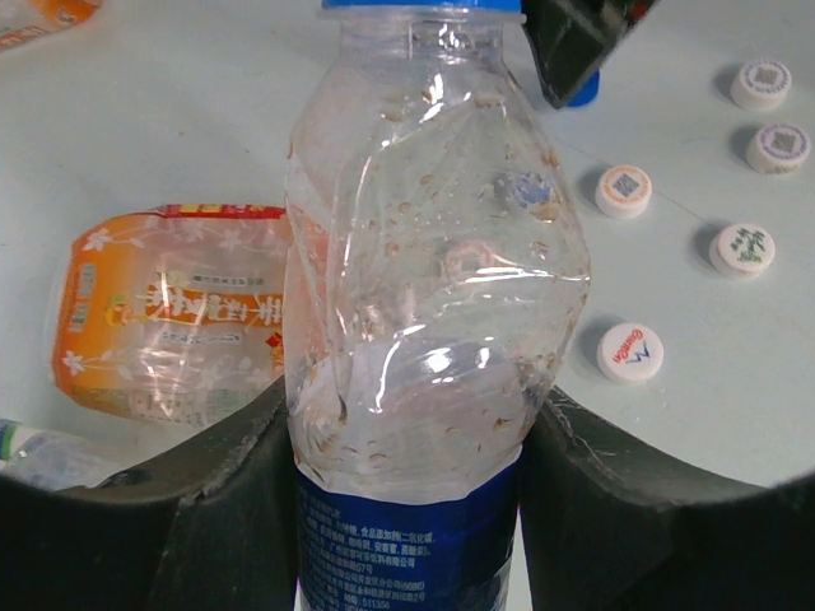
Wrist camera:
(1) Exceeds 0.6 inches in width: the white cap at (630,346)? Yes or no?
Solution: Yes.
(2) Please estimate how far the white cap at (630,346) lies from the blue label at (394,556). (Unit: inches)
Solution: 8.5
